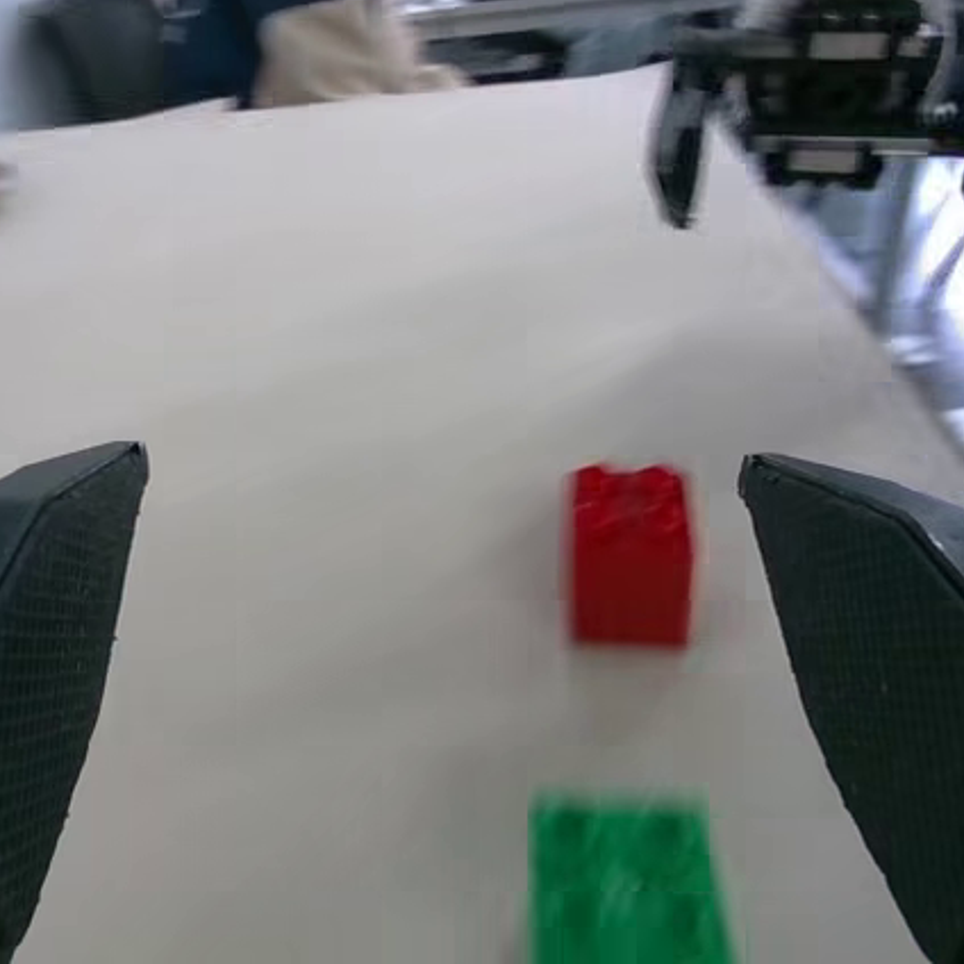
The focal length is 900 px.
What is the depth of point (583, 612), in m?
0.24
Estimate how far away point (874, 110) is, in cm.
28.5
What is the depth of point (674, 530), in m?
0.22
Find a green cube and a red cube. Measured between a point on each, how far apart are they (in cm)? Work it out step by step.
Green cube: pixel (621, 878), depth ≈ 15.3 cm
Red cube: pixel (633, 555), depth ≈ 22.6 cm
Difference in the image plane ≈ 5.0 cm
Depth difference = 22.6 - 15.3 = 7.3 cm
Distance = √(difference in the image plane² + depth difference²) = √(5.0² + 7.3²) = 8.8 cm
